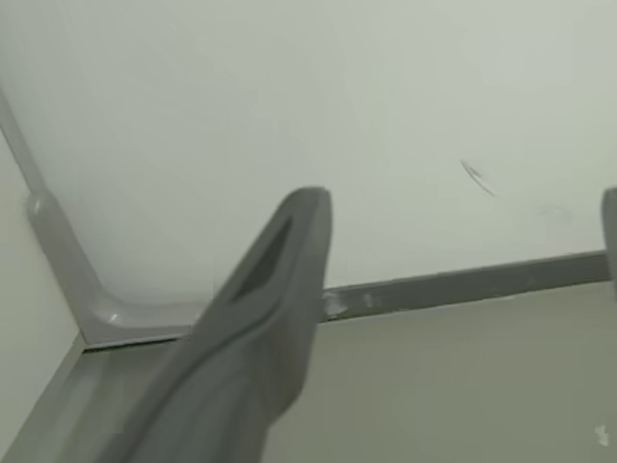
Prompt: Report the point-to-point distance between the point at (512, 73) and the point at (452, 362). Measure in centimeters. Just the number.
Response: 33.0

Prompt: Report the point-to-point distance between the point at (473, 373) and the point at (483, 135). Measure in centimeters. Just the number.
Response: 26.1

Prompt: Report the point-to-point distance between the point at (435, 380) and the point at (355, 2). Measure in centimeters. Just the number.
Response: 41.6

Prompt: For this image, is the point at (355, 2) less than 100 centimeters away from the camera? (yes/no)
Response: yes

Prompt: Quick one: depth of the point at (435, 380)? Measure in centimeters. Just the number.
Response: 77.8

